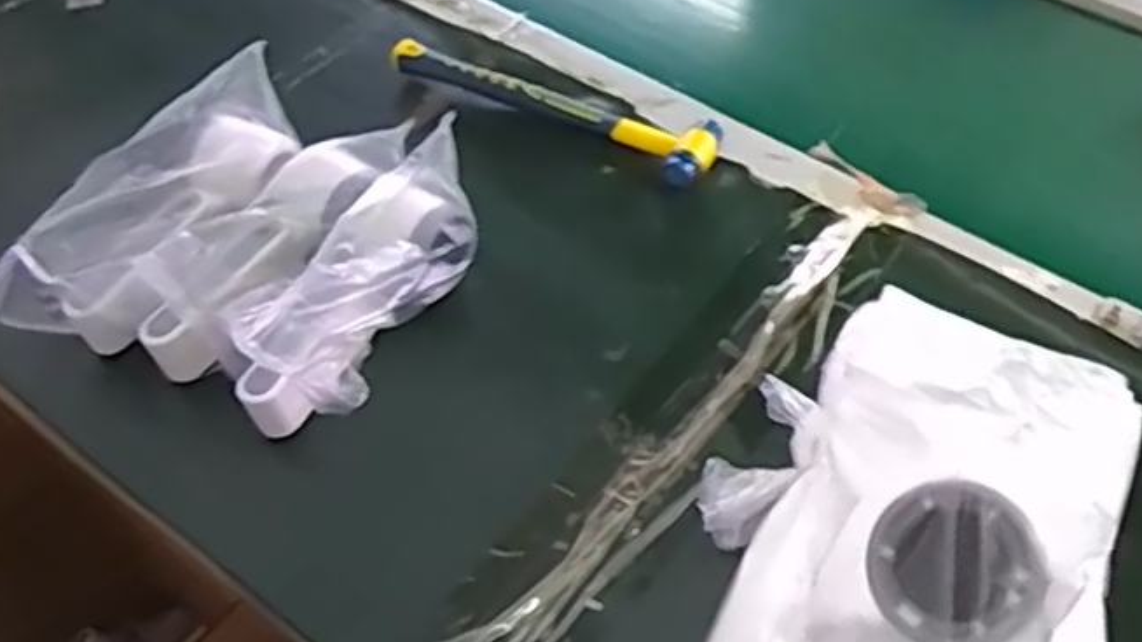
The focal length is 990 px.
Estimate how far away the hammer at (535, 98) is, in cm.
68.7
